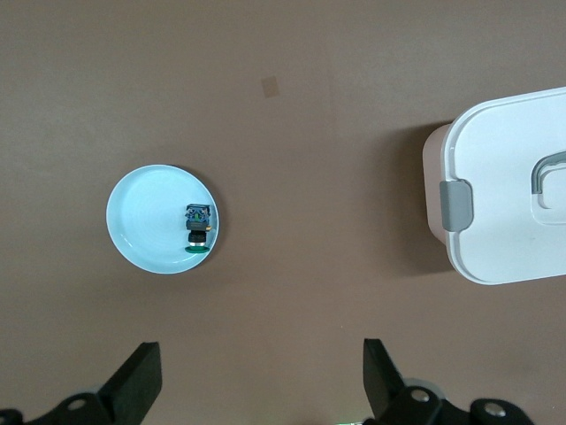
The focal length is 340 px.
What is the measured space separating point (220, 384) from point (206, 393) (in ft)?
0.112

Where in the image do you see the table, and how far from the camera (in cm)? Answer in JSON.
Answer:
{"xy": [261, 359], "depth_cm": 64.0}

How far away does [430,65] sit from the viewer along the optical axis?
536mm

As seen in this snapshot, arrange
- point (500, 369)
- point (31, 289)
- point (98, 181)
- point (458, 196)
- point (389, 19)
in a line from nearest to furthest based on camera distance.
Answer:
point (458, 196), point (389, 19), point (98, 181), point (31, 289), point (500, 369)

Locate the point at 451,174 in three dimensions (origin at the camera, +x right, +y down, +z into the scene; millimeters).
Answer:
(206, -52, 425)

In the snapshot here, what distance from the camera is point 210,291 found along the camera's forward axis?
61.1 cm

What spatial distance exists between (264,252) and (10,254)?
445mm

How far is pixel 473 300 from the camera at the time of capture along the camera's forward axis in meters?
0.620

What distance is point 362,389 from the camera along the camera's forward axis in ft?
2.151

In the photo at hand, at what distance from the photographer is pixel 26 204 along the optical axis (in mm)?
575

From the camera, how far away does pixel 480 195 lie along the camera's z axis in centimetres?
42.4

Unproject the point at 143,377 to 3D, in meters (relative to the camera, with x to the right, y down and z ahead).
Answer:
(-0.055, 0.062, 0.132)

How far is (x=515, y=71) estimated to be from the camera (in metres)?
0.539

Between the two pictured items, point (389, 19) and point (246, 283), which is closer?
point (389, 19)

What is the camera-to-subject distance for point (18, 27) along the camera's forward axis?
0.519 meters

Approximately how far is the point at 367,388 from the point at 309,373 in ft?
1.811

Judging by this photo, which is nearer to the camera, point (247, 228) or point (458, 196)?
point (458, 196)

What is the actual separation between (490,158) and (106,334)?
681 mm
